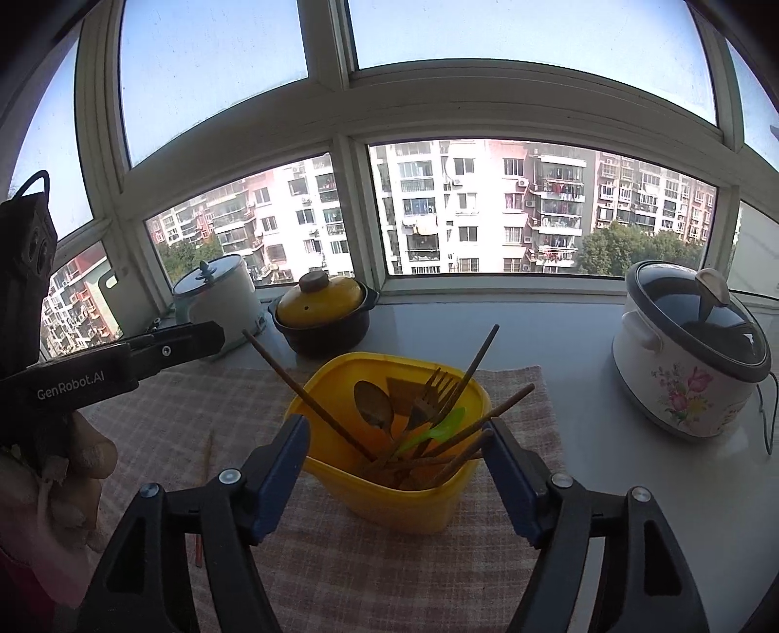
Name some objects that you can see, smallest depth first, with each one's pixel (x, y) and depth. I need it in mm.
1. wooden chopstick: [425, 461]; 220 mm
2. green plastic utensil: [447, 428]; 221 mm
3. checkered cloth: [324, 567]; 227 mm
4. wooden chopstick: [308, 399]; 227 mm
5. wooden fork: [438, 389]; 244 mm
6. yellow plastic container: [333, 461]; 263 mm
7. wooden spoon: [374, 406]; 278 mm
8. black pot yellow lid: [318, 299]; 451 mm

